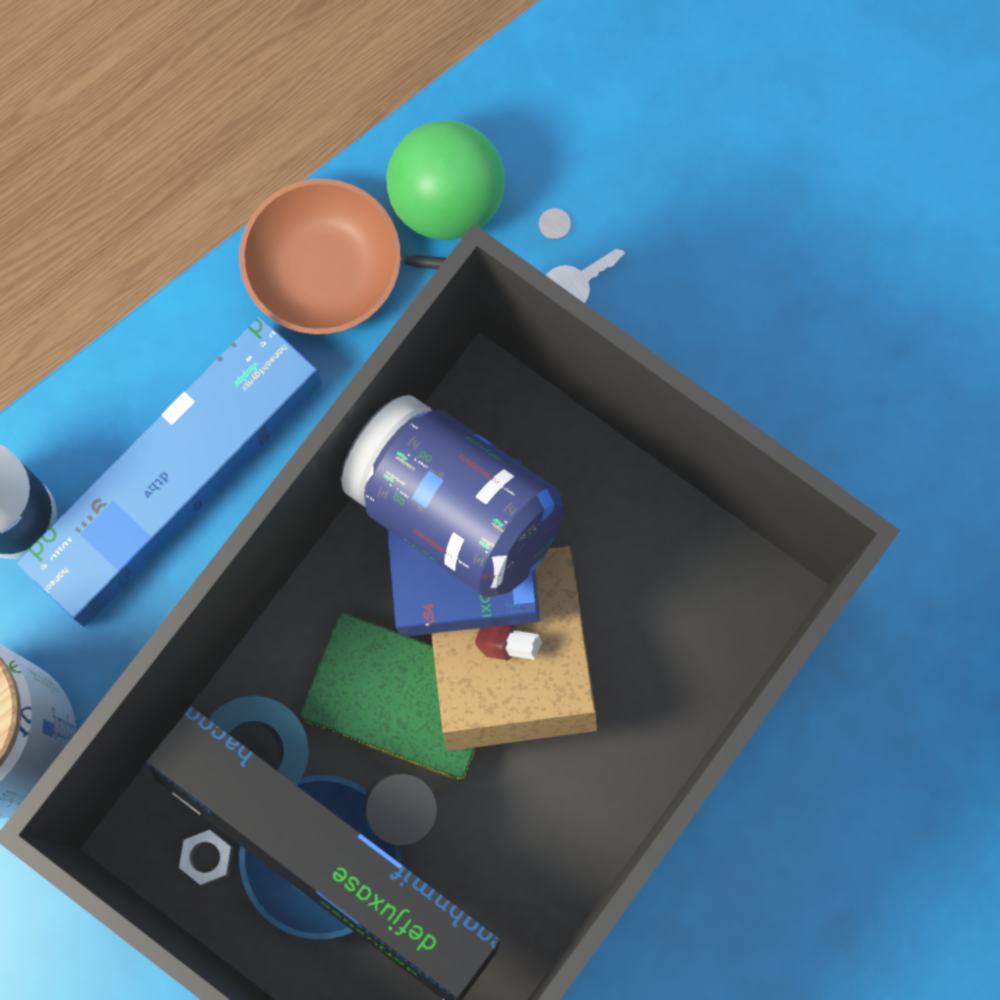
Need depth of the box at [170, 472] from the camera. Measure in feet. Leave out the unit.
4.2
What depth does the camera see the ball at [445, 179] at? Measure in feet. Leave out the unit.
4.2
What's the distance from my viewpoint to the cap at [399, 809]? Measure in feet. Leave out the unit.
4.0
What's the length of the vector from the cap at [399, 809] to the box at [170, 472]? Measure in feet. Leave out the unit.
0.7
